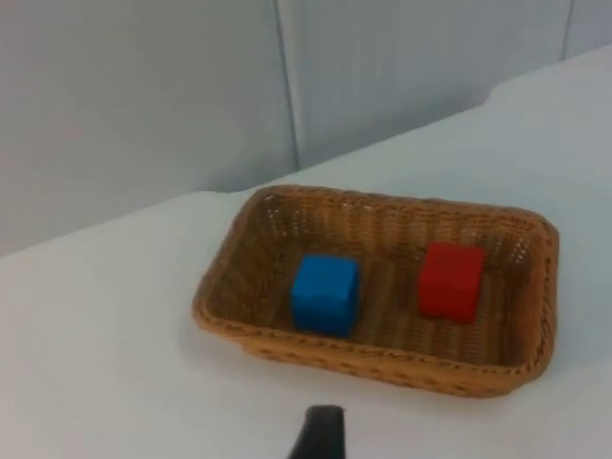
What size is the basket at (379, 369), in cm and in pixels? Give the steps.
Actual size ≈ 29.4 cm
Edges: (207, 270), (556, 309)
Size in the image = √((556 - 207)² + (309 - 270)²) = 351 px
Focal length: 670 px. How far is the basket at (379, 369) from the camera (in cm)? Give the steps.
Depth = focal length × actual size / size in the image = 670 × 29.4 / 351 = 56.1 cm
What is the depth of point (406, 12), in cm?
76.0
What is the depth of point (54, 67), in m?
0.624
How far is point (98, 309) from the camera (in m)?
0.663
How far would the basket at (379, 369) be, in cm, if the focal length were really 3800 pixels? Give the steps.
Depth = focal length × actual size / size in the image = 3800 × 29.4 / 351 = 318.3 cm
